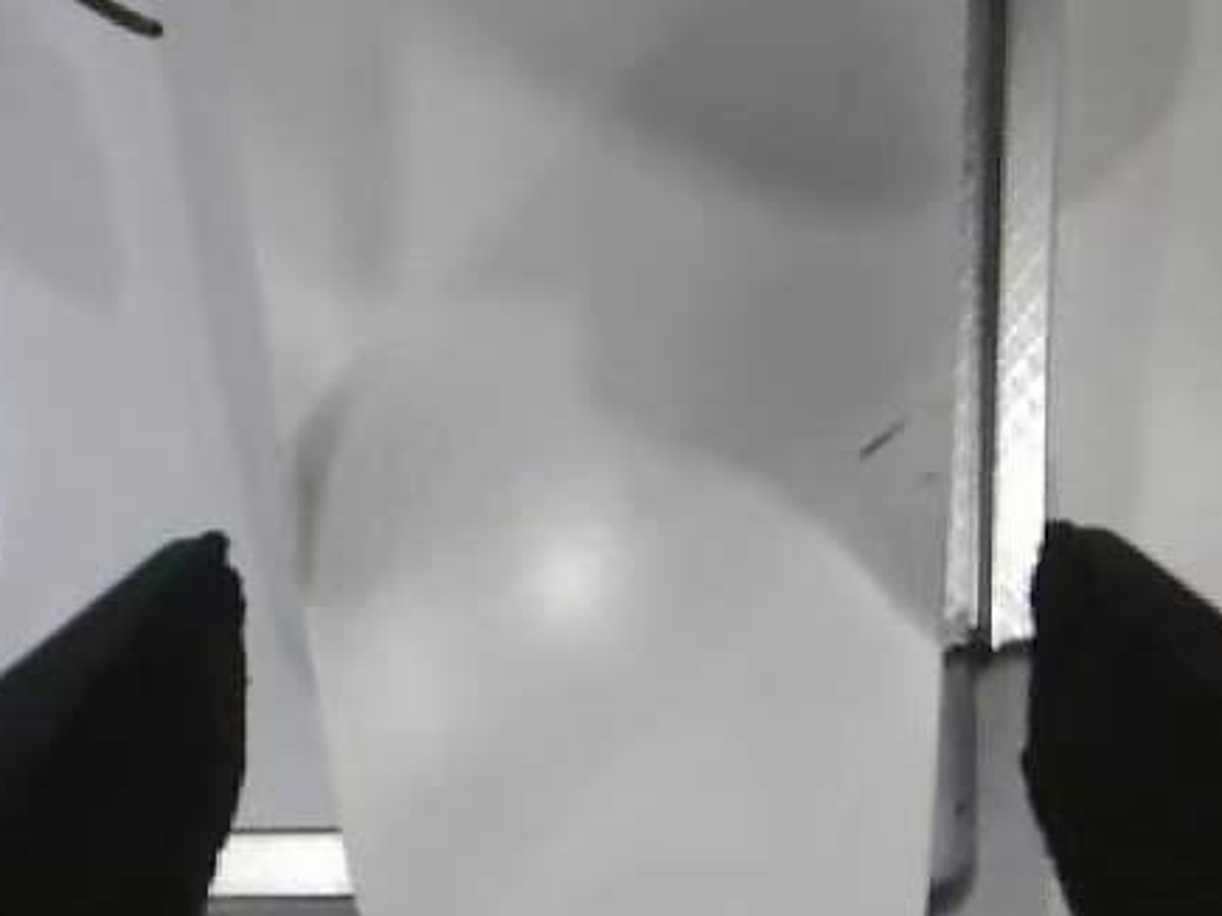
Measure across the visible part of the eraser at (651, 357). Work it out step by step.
Physical size ≈ 6.1 cm
Edge pixels: (277, 373), (953, 345)
Apparent size = √((953 − 277)² + (373 − 345)²) = 677 px
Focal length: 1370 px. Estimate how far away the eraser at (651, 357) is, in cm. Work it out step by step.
Distance = focal length × physical size ÷ apparent size = 1370 × 6.1 ÷ 677 = 12.3 cm
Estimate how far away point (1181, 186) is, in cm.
15.5
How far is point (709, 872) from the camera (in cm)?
14.5
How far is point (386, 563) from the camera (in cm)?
13.1
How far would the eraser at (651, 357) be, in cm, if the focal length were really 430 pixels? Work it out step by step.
Distance = focal length × physical size ÷ apparent size = 430 × 6.1 ÷ 677 = 3.9 cm
